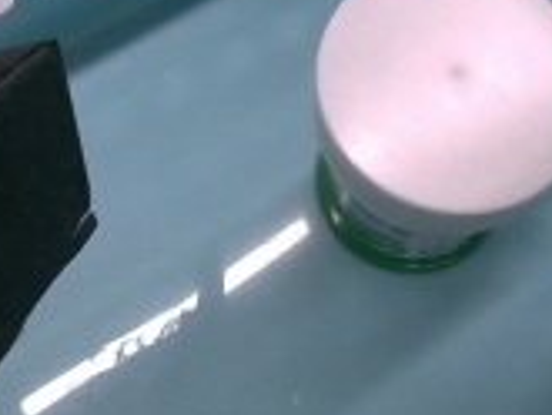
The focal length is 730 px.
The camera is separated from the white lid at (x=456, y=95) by 9.8 cm.
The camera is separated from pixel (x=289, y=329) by 14.7 cm.
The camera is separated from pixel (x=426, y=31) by 10.1 cm.
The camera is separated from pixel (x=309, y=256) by 14.9 cm.
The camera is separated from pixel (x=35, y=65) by 7.8 cm.
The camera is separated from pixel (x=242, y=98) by 15.8 cm.
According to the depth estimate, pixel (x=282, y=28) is 16.1 cm from the camera.
